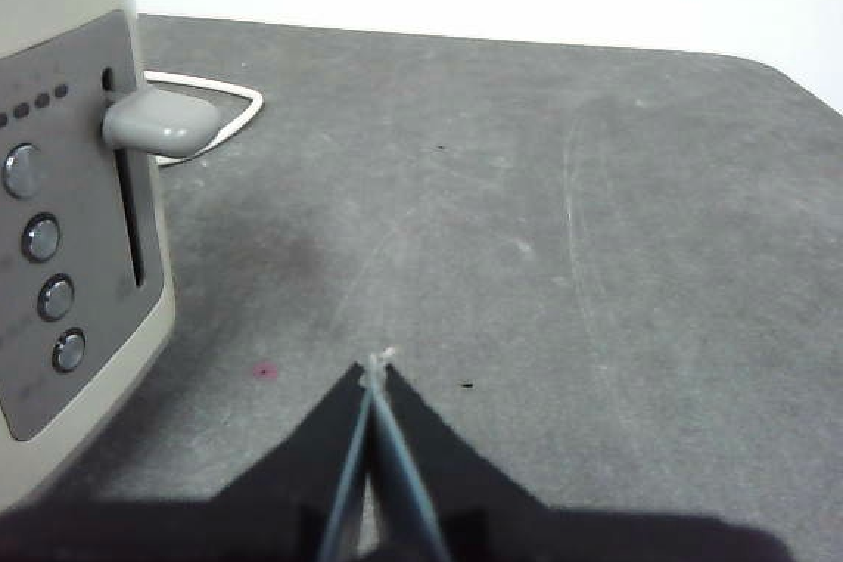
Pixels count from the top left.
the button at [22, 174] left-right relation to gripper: Left
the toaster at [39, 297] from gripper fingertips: 11.0 centimeters
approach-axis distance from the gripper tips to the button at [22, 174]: 5.1 centimeters
